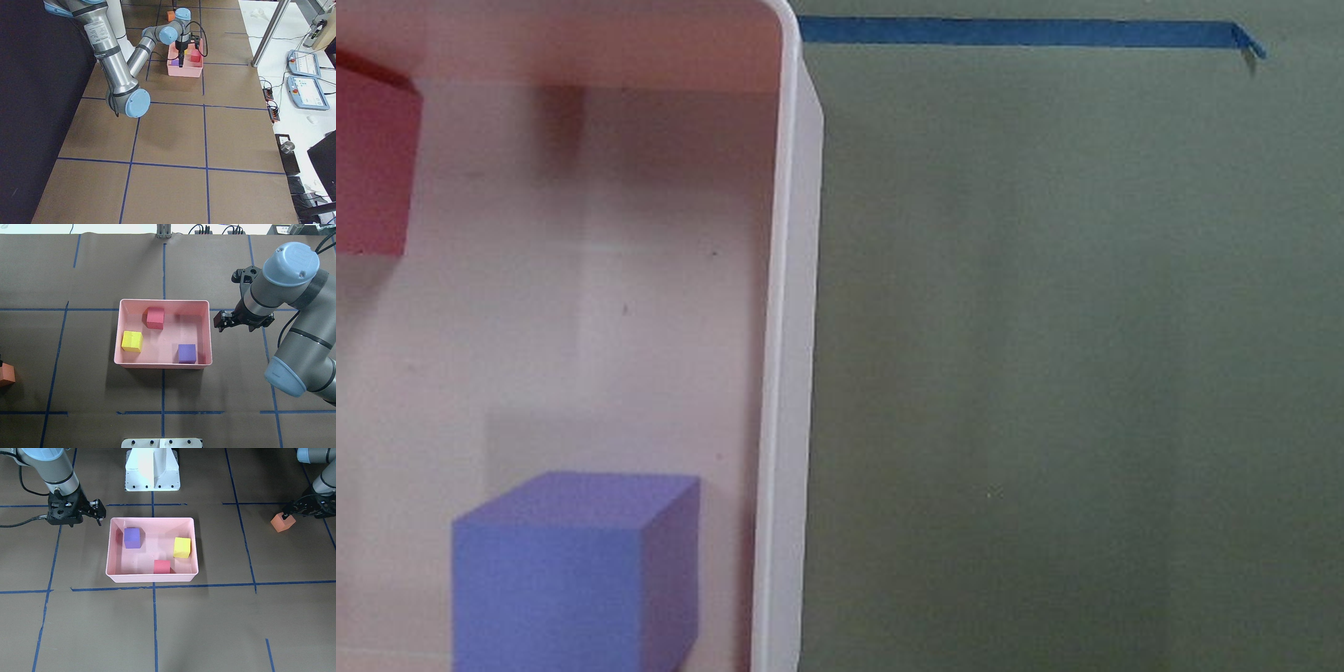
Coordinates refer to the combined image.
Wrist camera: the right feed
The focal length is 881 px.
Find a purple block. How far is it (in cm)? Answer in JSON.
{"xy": [567, 587], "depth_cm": 27.4}
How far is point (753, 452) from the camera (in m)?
0.334
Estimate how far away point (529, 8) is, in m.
0.250
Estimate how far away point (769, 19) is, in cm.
24.4
